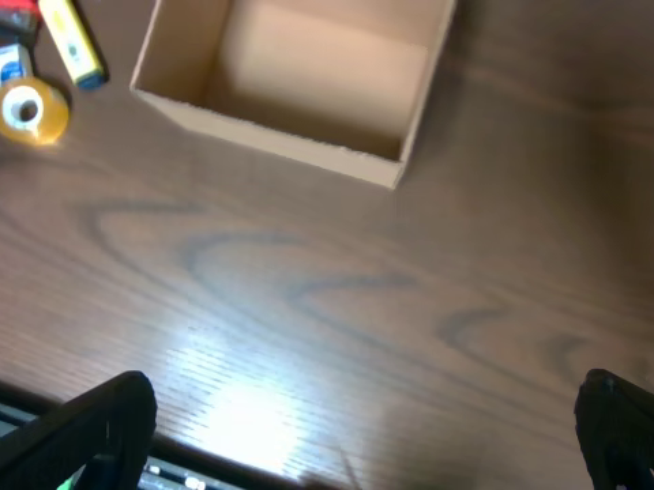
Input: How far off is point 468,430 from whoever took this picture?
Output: About 37 centimeters
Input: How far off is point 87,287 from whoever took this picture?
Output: About 40 centimeters
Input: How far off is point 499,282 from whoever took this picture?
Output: About 37 centimeters
